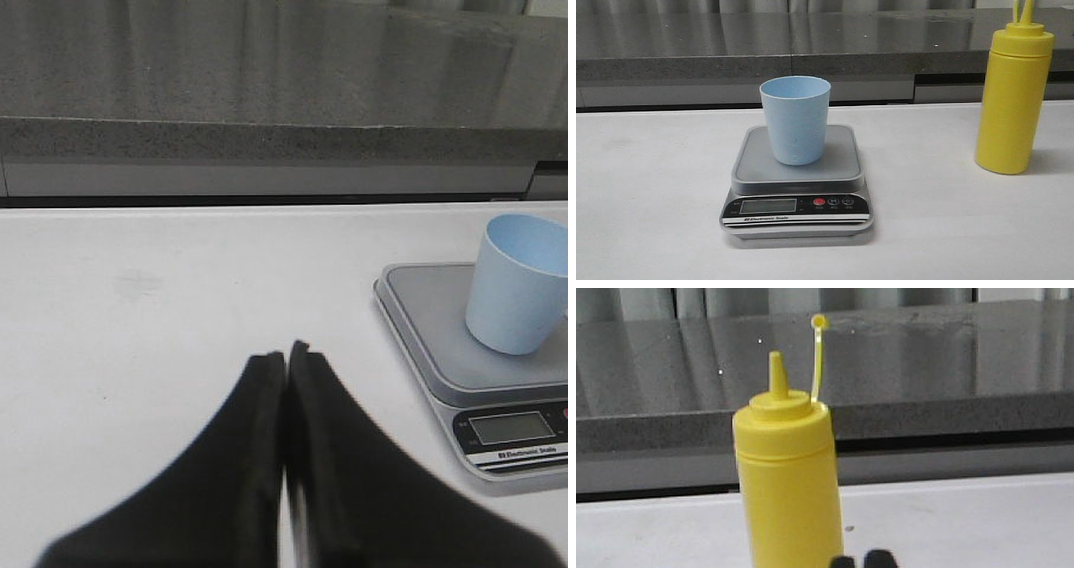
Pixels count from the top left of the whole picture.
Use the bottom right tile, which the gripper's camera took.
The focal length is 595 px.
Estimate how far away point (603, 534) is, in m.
0.578
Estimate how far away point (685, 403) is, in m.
0.641
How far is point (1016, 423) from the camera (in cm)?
61.1
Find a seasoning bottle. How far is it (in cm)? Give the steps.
Location: (790, 504)
Edges: (740, 486), (837, 479)
Size in the image = √((837 - 740)² + (486 - 479)²) = 97 px
True size ≈ 6.0 cm
Distance from the camera = focal length × true size / size in the image = 595 × 6.0 / 97 = 36.8 cm
